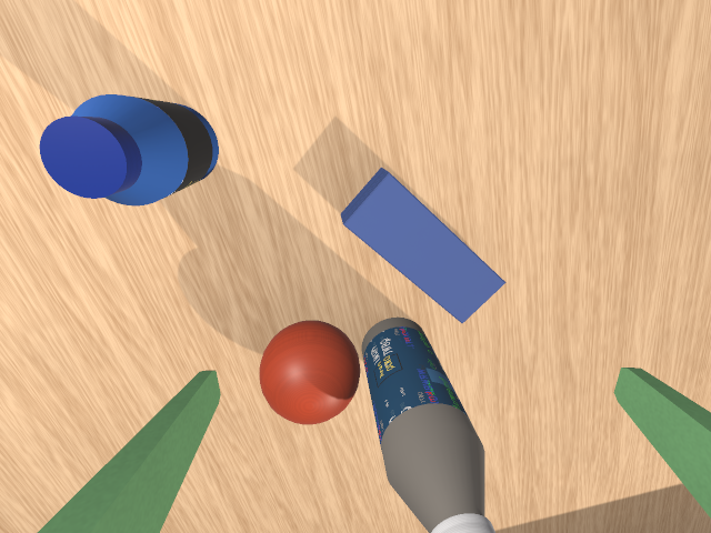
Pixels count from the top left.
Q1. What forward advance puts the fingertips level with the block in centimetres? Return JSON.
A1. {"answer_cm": 16}

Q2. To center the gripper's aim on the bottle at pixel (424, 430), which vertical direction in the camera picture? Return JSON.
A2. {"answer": "down"}

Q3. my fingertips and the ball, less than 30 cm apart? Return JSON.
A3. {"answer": true}

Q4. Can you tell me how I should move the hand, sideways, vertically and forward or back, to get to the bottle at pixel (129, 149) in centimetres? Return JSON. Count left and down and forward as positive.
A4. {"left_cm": 10, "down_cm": -5, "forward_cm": 8}

